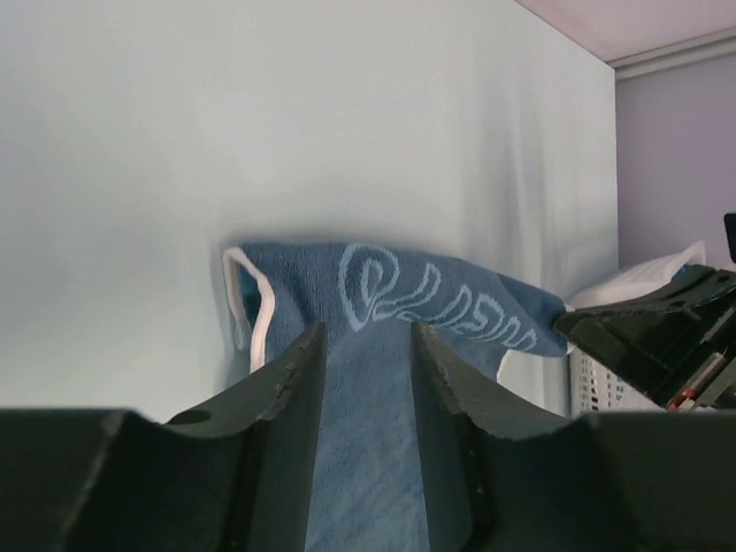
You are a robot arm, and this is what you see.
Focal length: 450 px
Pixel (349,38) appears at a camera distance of 10 in.
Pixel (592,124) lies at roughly 23 in from the camera.
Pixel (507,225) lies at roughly 16 in from the camera.
